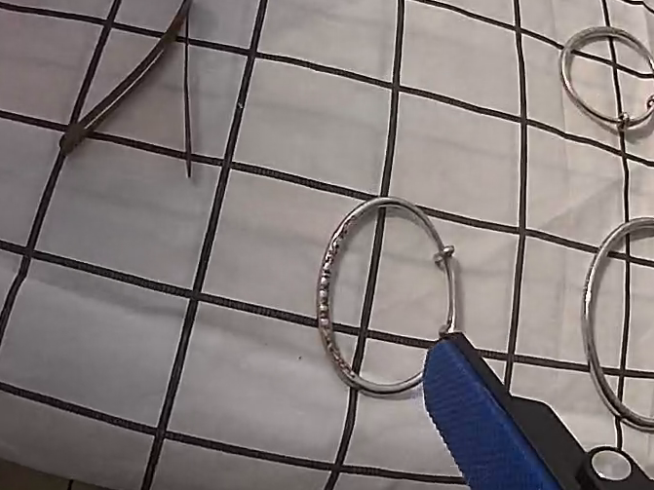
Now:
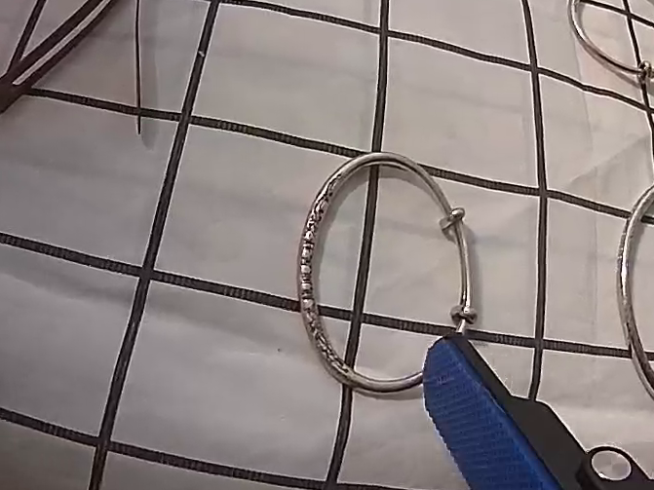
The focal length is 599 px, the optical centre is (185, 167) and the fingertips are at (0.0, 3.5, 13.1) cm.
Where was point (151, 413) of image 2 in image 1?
[194, 407]
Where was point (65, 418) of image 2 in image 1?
[125, 411]
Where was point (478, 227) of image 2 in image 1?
[465, 260]
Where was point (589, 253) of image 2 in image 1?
[559, 282]
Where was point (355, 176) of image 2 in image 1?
[366, 217]
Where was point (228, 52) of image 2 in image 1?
[262, 104]
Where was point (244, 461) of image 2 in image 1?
[268, 446]
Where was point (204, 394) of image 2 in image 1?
[237, 392]
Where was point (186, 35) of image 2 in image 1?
[226, 87]
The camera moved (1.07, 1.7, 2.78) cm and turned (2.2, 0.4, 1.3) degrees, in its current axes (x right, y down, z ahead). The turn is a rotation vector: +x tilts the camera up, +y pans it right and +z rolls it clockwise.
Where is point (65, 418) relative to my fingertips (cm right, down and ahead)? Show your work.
Match in image 1: (125, 411)
Lens distortion: too large to triangulate
Estimated depth ≈ 11.4 cm
Right of the camera ≈ -2.5 cm
Down from the camera ≈ 5.2 cm
From the fingertips = (right, down, depth) − fingertips = (-2.5, 5.2, 11.4) − (0.0, 3.5, 13.1) = (-2.5, 1.7, -1.7) cm
Would closing now pinch that exact spot? maybe
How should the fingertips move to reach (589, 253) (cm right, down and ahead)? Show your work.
Match in image 1: (559, 282)
Lens distortion: too large to triangulate
Estimated depth ≈ 12.9 cm
Right of the camera ≈ 10.5 cm
Down from the camera ≈ 2.2 cm
From the fingertips = (right, down, depth) − fingertips = (10.5, 2.2, 12.9) − (0.0, 3.5, 13.1) = (10.5, -1.3, -0.2) cm
Would closing now pinch that exact spot? no
